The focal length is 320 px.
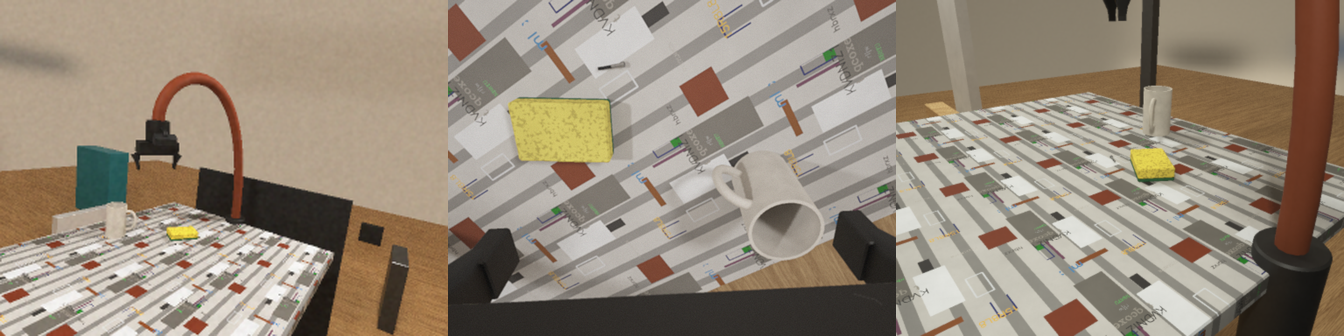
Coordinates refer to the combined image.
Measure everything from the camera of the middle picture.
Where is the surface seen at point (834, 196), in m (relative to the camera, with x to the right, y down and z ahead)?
(0.201, 0.036, 0.401)

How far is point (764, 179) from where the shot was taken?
317 millimetres

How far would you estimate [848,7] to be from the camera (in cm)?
30.9

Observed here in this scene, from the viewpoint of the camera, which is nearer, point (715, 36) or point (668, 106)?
point (715, 36)

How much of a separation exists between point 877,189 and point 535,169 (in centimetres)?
41.6

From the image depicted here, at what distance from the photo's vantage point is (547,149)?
0.355 m

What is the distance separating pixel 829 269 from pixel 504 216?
133.9 centimetres

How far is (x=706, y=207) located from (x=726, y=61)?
0.179 metres

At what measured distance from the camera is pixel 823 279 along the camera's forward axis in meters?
1.387

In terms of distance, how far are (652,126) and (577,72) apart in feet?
0.320

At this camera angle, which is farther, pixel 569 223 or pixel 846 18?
pixel 569 223

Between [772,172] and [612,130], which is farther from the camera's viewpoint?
[612,130]

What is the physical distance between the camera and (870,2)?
0.307 metres

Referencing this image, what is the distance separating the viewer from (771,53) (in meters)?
0.330

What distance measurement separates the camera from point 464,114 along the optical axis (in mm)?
366

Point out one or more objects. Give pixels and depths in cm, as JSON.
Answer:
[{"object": "mug", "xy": [766, 191], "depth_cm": 29.9}, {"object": "sponge", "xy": [562, 129], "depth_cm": 34.4}, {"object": "bolt", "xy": [612, 66], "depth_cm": 33.4}]

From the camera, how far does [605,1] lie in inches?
12.29

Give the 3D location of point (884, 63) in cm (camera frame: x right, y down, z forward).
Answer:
(21.7, -10.6, 33.1)
